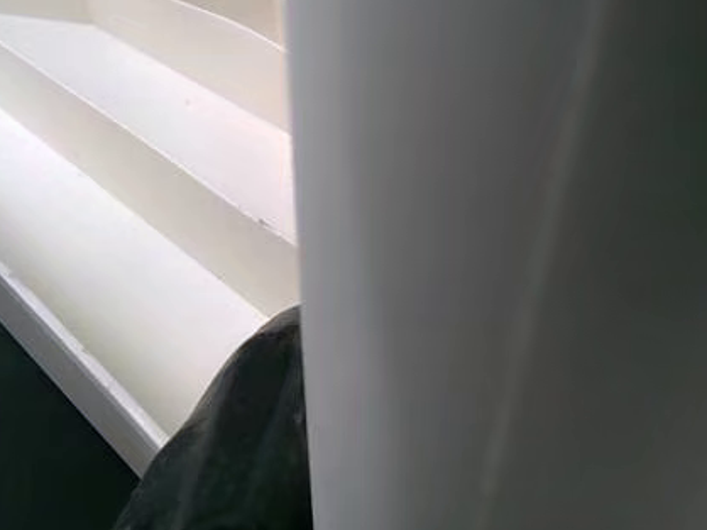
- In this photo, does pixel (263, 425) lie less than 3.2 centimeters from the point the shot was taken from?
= no
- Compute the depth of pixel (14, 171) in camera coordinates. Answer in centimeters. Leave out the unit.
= 20.4
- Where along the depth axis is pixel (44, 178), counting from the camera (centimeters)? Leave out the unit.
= 20.2
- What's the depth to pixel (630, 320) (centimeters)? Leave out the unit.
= 4.8
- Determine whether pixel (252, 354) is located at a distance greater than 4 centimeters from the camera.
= yes
